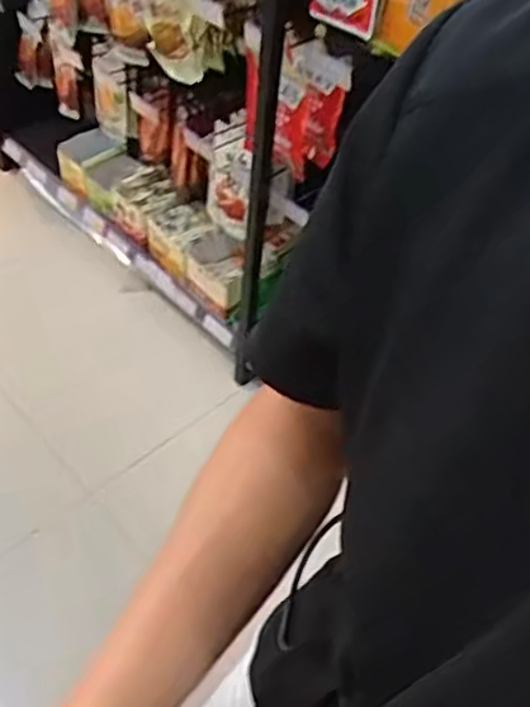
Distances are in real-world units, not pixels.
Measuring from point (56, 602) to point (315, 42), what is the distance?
4.042ft

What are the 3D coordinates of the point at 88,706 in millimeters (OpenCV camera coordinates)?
(-86, 170, 358)

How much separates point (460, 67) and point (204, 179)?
1602 mm

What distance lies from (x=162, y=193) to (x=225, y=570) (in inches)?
60.60

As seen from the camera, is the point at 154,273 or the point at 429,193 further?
the point at 154,273

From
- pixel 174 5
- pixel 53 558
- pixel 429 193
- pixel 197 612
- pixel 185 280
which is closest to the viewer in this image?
pixel 429 193

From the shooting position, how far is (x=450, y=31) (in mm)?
253

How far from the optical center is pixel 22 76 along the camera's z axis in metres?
1.926

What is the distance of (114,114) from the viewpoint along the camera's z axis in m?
1.855

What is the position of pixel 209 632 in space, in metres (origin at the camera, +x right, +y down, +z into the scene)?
(-0.030, 0.152, 0.403)

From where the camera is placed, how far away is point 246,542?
42.5 centimetres

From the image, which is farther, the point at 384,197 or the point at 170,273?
the point at 170,273

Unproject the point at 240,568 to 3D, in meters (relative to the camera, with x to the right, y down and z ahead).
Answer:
(-0.014, 0.123, 0.420)

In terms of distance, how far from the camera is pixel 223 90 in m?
1.615

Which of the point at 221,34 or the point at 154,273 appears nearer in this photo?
the point at 221,34

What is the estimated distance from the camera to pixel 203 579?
15.98 inches

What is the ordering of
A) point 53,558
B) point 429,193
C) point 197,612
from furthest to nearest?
1. point 53,558
2. point 197,612
3. point 429,193

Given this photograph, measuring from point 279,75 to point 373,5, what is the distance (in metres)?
0.222

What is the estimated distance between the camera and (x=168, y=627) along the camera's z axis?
1.270 ft

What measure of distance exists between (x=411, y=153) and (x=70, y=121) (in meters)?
1.979

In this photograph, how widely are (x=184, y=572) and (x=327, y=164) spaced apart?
117.0 centimetres

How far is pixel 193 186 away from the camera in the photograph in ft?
5.937

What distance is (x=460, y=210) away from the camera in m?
0.240
